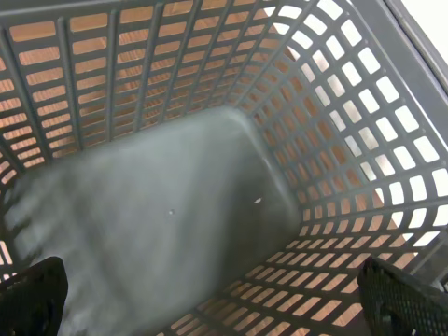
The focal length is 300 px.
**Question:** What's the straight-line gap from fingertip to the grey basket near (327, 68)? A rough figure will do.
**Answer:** Approx. 13 in.

